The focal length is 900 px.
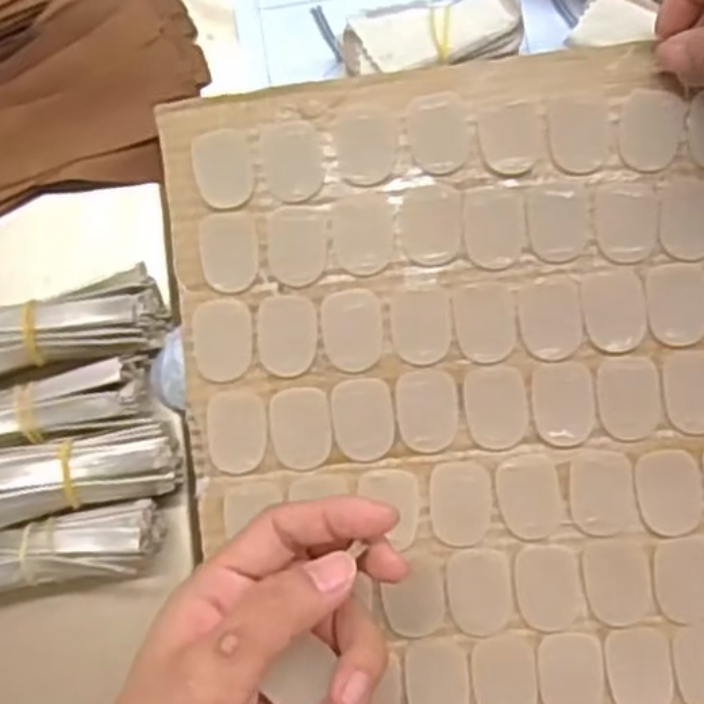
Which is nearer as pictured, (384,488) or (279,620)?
(279,620)

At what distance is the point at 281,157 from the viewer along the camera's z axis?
1.289 ft

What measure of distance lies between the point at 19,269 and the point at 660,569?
313 mm

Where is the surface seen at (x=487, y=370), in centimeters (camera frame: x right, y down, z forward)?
(5.8, 0.8, 38.1)

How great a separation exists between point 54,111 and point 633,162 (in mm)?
259

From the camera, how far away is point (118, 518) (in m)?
0.390

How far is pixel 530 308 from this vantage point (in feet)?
1.247

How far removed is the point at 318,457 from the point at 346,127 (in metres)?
0.143

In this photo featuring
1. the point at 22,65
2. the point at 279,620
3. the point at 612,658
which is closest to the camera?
the point at 279,620

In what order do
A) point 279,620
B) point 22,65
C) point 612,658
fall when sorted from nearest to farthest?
point 279,620, point 612,658, point 22,65

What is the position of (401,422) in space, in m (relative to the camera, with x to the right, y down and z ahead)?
(0.021, 0.030, 0.382)

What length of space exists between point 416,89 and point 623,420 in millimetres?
167

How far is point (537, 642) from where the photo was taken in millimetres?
370

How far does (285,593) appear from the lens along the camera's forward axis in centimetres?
28.0

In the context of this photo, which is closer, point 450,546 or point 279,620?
point 279,620

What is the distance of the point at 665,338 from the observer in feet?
1.227

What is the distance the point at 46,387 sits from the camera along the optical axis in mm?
394

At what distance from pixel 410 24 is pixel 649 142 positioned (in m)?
0.116

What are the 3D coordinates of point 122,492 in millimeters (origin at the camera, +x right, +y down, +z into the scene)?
(-97, 59, 389)

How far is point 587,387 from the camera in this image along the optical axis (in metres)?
0.376

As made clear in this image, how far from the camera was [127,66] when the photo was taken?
41.1cm

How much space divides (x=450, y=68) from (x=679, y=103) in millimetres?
99
